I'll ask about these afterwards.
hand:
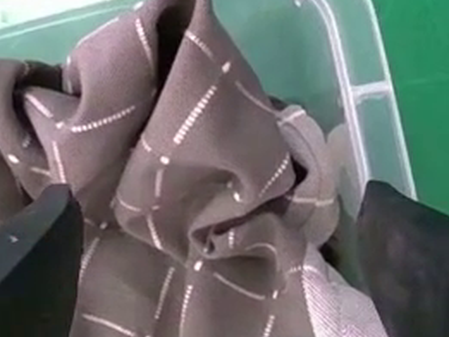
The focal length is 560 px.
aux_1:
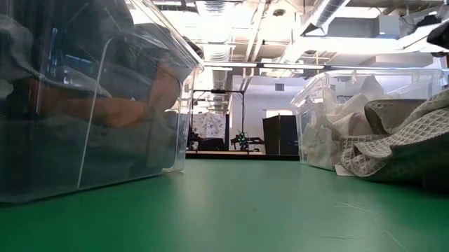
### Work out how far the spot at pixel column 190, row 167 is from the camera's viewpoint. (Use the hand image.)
16 centimetres

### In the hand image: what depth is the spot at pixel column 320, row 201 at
18 centimetres

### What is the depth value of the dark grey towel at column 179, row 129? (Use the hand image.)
16 centimetres

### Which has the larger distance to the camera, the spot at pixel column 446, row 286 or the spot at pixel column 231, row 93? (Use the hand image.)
The spot at pixel column 231, row 93

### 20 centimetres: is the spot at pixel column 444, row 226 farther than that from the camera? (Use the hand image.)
No

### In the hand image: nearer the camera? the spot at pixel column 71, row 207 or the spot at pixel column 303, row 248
The spot at pixel column 71, row 207

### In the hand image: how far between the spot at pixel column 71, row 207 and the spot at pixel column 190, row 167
7 centimetres

